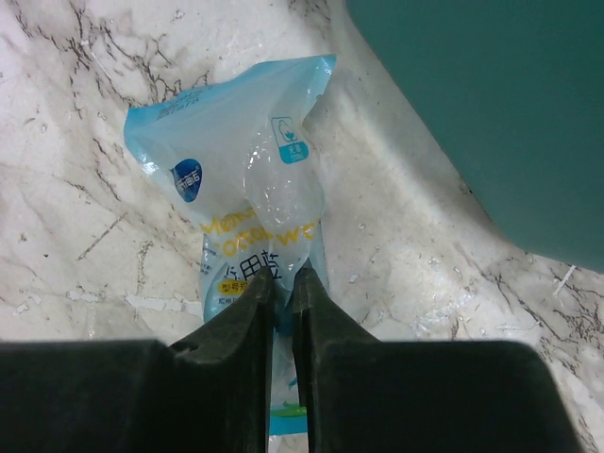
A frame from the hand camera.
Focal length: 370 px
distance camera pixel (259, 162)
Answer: I'd say 132 millimetres.
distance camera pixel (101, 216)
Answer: I'd say 167 millimetres.
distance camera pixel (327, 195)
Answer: I'd say 165 millimetres.
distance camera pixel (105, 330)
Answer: I'd say 171 millimetres.
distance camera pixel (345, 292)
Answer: I'd say 168 millimetres.
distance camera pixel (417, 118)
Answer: I'd say 161 millimetres.
